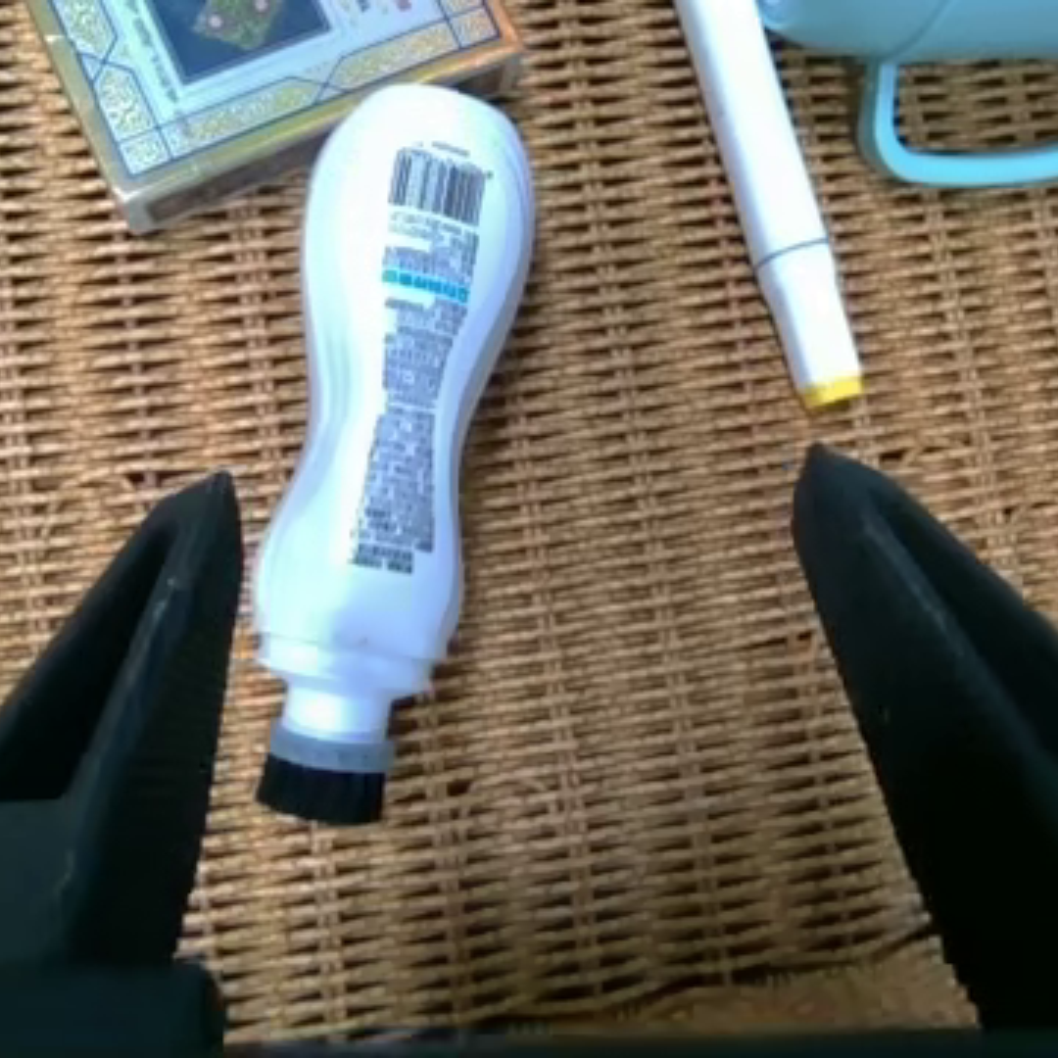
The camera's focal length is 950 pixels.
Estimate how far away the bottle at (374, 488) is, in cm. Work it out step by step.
Real size ~ 15.2 cm
Endpoints: (319, 822), (442, 86)
Size in pixels = sqrt((442 - 319)**2 + (822 - 86)**2) = 746 px
Distance = focal length * real size / size in pixels = 950 * 15.2 / 746 = 19.4 cm
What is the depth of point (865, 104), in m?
0.237
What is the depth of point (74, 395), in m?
0.218
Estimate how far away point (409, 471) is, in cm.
19.0
